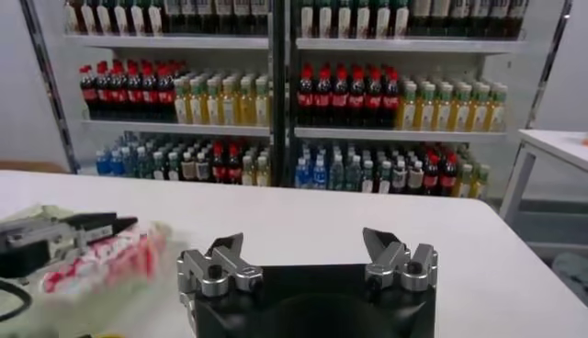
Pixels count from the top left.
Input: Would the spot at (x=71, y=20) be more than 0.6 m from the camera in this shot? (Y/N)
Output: Y
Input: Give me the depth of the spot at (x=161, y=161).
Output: 1.43 m
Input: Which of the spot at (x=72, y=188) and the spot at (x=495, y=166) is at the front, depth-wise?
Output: The spot at (x=72, y=188)
